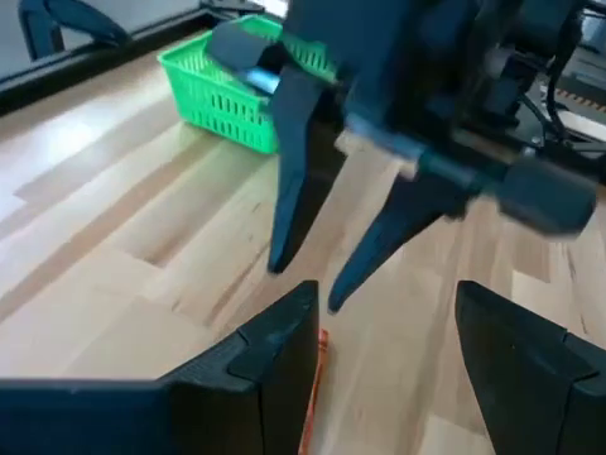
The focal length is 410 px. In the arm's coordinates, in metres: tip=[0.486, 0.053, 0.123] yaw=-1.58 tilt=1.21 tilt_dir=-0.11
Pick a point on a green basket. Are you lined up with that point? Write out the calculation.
Green basket: pixel (220, 105)
Going straight down, the gripper lands: below the image
Offset right in the image ≈ -0.103 m
Offset up in the image ≈ 0.246 m
Image right, in the arm's axes = (cos(yaw), sin(yaw)) = (cos(-1.58), sin(-1.58)) = (-0.009, -1.000)
Image up, in the arm's axes = (-sin(yaw), cos(yaw)) = (1.000, -0.009)
Move = offset right × image right + offset up × image up = -0.103 × (-0.009, -1.000) + 0.246 × (1.000, -0.009) = (0.247, 0.101) m
New position = tip + move = (0.486, 0.053) + (0.247, 0.101) = (0.733, 0.154) m
Distance to move = √(0.247² + 0.101²) = 0.267 m
Lined up (within 0.02 m)? 0.267 ≥ 0.02, so no
